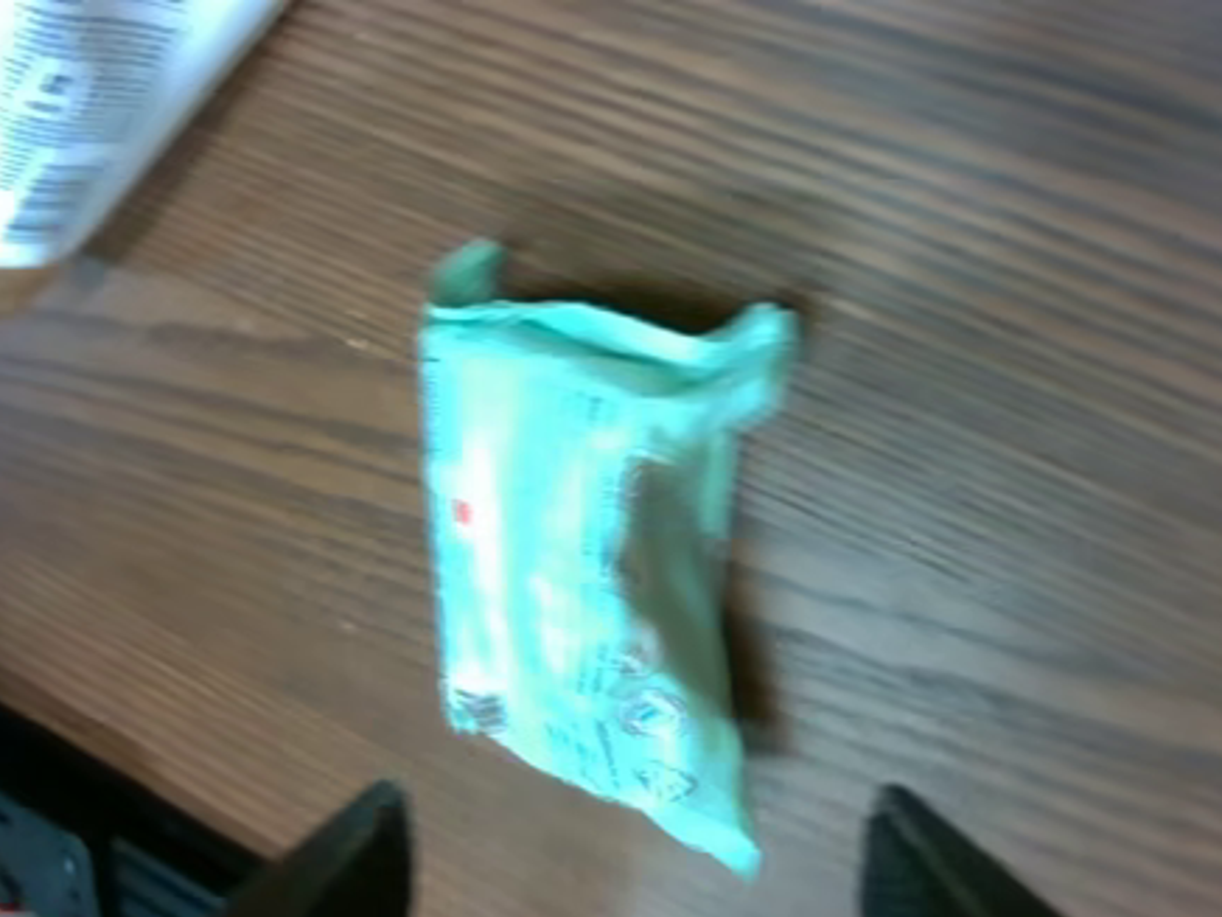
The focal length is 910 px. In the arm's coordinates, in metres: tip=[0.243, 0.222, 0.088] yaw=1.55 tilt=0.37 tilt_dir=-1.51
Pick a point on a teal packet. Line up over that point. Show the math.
Teal packet: at (589, 408)
Where the gripper would land: (818, 476)
Gap right in the image ≈ -0.033 m
Gap up in the image ≈ 0.020 m
Image right, in the arm's axes = (cos(yaw), sin(yaw)) = (cos(1.55), sin(1.55)) = (0.021, 1.000)
Image up, in the arm's axes = (-sin(yaw), cos(yaw)) = (-1.000, 0.021)
Move = gap right · image right + gap up · image up = -0.033 · (0.021, 1.000) + 0.020 · (-1.000, 0.021) = (-0.021, -0.033) m
Goal = tip + move = (0.243, 0.222) + (-0.021, -0.033) = (0.222, 0.189) m
Length of the move = √((-0.021)² + (-0.033)²) = 0.039 m
Lined up already (within 0.02 m)? 0.039 ≥ 0.02, so no
